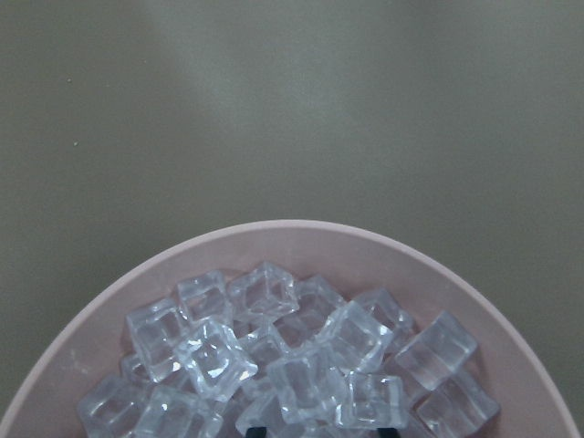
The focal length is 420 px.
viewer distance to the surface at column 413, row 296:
188 mm
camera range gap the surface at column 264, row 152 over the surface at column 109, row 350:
129 mm
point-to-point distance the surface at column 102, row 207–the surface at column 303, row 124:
152 mm
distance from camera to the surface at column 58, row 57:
327 mm
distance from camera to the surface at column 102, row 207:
280 mm
